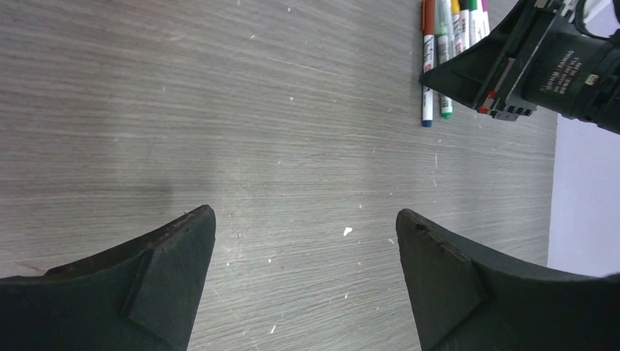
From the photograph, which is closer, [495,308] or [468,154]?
[495,308]

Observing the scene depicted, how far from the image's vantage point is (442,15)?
13.96 inches

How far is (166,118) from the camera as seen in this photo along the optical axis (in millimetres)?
203

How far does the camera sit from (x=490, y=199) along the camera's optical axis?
1.484 feet

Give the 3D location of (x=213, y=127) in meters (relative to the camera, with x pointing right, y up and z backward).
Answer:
(-0.067, 0.035, -0.221)

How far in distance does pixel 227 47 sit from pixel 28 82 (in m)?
0.12

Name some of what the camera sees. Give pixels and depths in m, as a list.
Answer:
- table [220,110]: 0.223 m

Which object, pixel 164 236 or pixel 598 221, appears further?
pixel 598 221

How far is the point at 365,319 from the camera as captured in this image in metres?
0.32

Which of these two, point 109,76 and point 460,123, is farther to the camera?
point 460,123

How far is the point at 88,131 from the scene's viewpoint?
179 millimetres

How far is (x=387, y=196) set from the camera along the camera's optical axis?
12.83 inches

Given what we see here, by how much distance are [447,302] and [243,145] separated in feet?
0.58

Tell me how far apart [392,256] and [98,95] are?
292 mm

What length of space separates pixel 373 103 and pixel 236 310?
0.22m

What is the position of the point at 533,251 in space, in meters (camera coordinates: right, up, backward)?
(0.392, -0.130, -0.549)

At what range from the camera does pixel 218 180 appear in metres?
0.22

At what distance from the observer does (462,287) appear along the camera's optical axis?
0.279 ft
